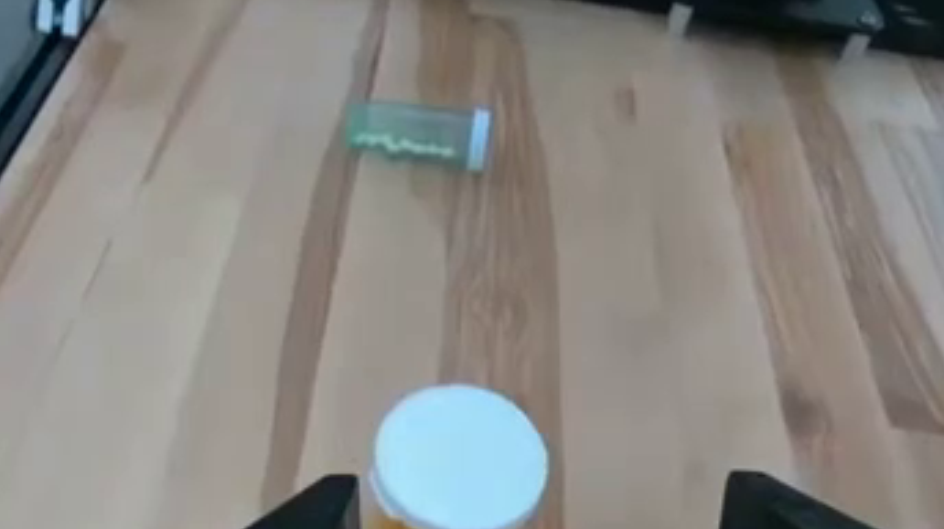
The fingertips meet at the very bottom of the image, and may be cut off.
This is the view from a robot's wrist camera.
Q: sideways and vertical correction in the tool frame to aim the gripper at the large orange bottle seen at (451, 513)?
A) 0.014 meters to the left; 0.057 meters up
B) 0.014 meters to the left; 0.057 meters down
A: B) 0.014 meters to the left; 0.057 meters down
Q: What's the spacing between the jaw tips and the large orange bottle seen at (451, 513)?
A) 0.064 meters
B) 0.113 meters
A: B) 0.113 meters
